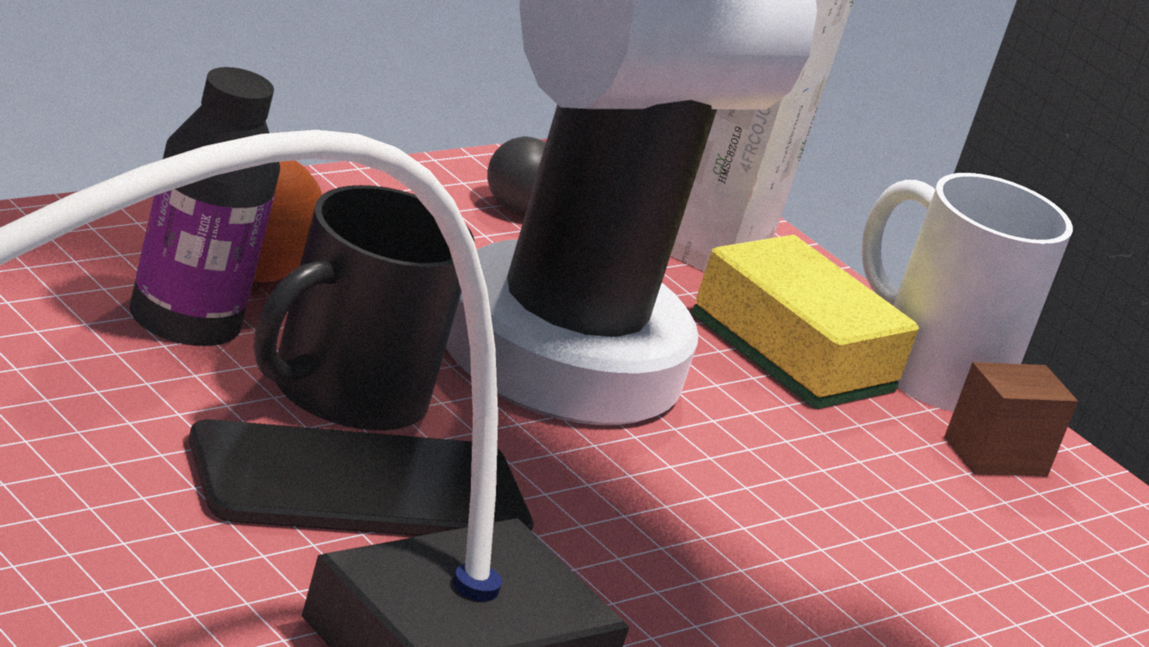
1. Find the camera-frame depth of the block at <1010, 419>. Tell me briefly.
141 centimeters from the camera.
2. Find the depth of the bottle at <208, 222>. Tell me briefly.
130 centimeters from the camera.
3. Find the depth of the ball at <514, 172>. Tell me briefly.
152 centimeters from the camera.
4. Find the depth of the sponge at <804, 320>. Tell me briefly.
143 centimeters from the camera.
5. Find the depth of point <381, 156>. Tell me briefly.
103 centimeters from the camera.
